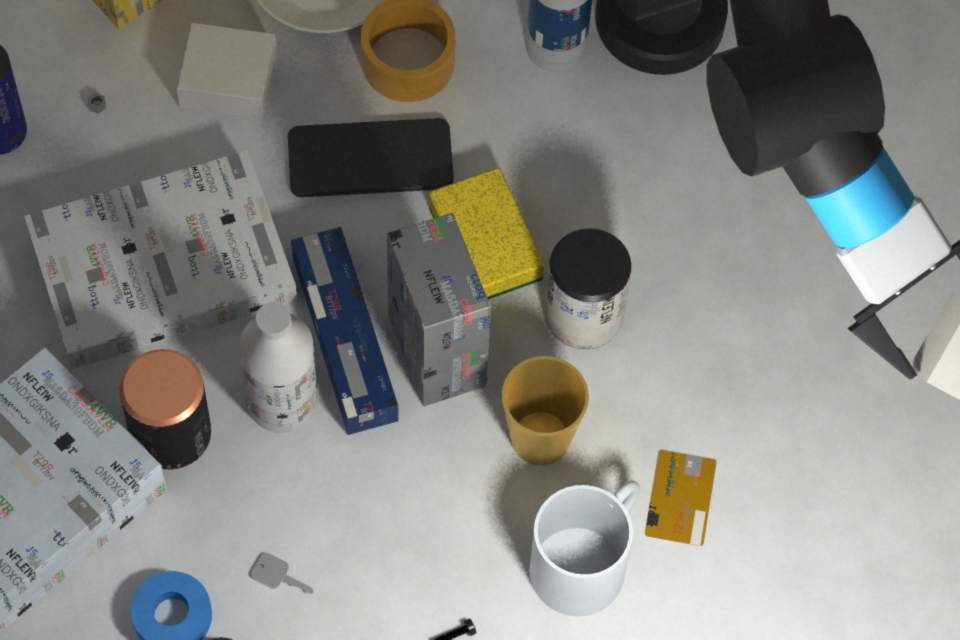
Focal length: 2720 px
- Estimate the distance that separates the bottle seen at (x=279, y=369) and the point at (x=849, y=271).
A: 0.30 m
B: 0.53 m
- B
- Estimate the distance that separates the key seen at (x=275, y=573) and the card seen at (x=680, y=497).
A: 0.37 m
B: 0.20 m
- A
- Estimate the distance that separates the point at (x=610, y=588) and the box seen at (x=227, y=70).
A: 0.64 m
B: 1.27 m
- A
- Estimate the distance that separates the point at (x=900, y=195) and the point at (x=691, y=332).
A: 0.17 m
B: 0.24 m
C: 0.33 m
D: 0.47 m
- D
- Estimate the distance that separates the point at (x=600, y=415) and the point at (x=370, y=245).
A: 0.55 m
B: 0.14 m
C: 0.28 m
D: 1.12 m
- C
